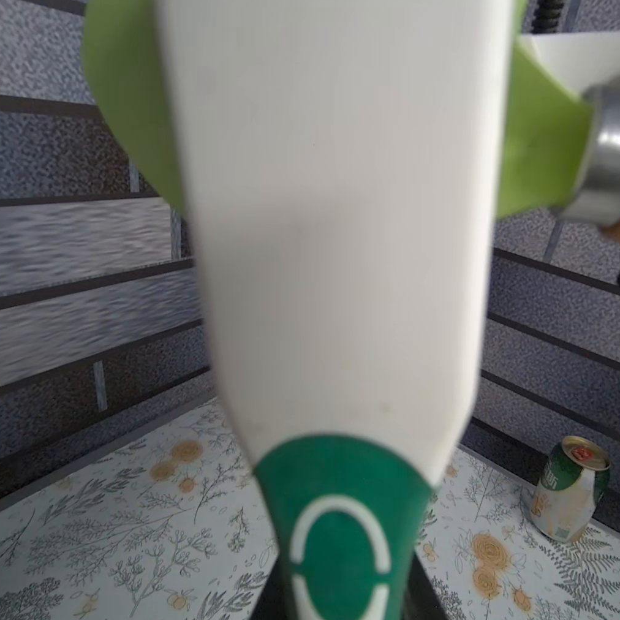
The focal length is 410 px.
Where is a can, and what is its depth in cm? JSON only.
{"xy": [573, 483], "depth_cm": 48.4}
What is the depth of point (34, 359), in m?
0.461
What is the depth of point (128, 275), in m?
0.521
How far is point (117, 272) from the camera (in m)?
0.509
